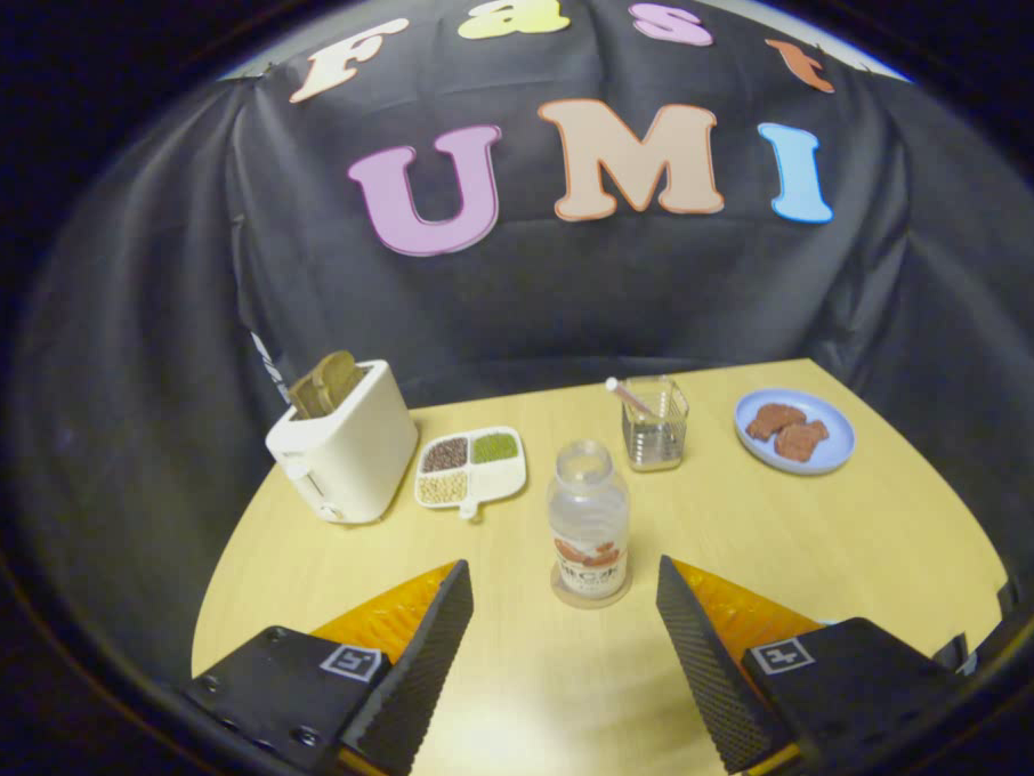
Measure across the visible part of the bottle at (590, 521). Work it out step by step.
Physical size ≈ 5.9 cm
Edges: (548, 521), (629, 521)
Size in pixels = 629 - 548 = 81 px
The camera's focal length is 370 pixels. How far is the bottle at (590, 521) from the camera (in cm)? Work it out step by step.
Distance = focal length · physical size / size in pixels = 370 · 5.9 / 81 = 27.0 cm
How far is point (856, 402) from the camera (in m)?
0.564
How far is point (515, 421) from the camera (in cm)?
62.0
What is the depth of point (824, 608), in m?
0.272
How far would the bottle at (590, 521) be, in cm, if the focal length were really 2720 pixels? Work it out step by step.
Distance = focal length · physical size / size in pixels = 2720 · 5.9 / 81 = 198.1 cm
